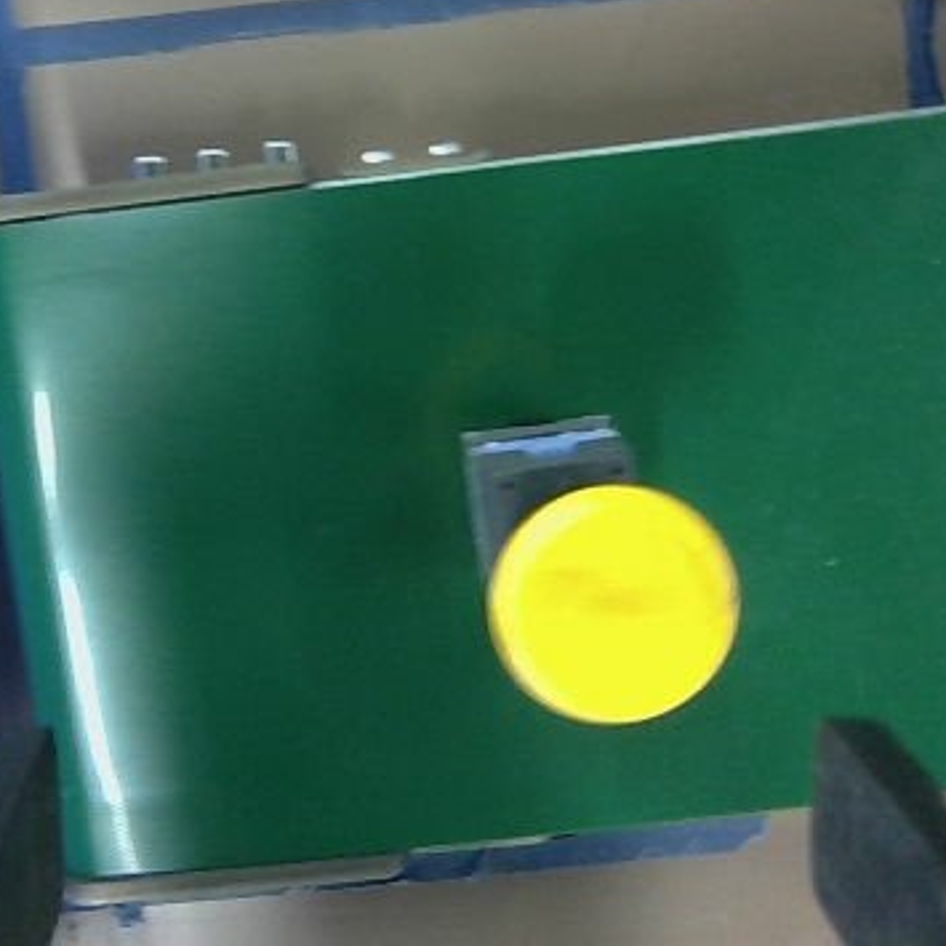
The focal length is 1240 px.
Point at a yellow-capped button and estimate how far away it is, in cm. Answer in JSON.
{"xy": [616, 579], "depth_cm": 21.5}
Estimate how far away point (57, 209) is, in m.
0.261
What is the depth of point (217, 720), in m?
0.271
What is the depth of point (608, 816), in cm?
27.0
